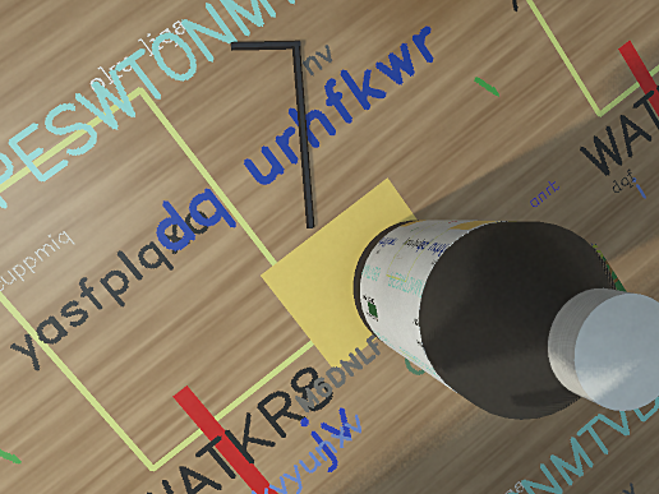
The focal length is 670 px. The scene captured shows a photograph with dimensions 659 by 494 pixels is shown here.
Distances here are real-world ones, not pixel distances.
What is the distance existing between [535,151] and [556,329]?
187mm

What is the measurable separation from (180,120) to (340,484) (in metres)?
0.190

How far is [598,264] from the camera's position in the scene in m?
0.206

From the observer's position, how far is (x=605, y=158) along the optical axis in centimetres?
34.9

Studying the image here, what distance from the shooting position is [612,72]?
347mm

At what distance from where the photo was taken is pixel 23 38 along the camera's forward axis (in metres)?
0.294

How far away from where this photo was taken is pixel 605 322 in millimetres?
165

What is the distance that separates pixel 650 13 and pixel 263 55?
20.3 centimetres

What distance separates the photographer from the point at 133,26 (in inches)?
11.90

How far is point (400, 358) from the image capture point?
13.08 inches

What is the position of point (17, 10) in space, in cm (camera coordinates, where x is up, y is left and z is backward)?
(10.0, 13.2, -29.3)

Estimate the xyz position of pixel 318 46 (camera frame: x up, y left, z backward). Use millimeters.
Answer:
(93, 5, -318)

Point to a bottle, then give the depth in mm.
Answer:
(514,315), 190 mm

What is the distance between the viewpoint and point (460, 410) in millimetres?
340

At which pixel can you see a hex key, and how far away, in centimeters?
[300,111], 31.4 centimeters

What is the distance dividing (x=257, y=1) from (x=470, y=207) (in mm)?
140
